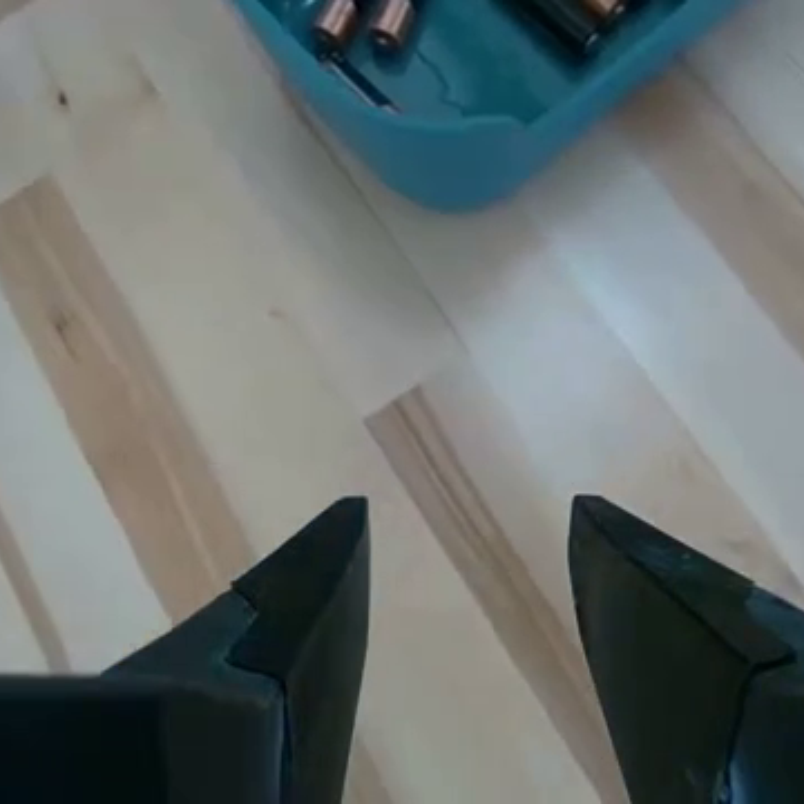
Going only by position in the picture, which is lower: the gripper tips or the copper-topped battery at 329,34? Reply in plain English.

In the picture, the gripper tips appear lower than the copper-topped battery at 329,34.

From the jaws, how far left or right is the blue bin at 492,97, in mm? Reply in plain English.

Compared with the fingertips, the blue bin at 492,97 sits off to the side by 24 mm to the right.

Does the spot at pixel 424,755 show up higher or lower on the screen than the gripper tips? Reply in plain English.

In the shot, the spot at pixel 424,755 appears lower than the gripper tips.

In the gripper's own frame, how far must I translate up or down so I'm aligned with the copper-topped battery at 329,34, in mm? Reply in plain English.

In the tool frame, the vertical correction needed to align with the copper-topped battery at 329,34 is 92 mm up.

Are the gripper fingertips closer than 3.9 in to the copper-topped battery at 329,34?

No

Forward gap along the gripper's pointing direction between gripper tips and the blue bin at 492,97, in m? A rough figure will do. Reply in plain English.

The fingertips would come level with the blue bin at 492,97 after a forward move of 0.19 m.

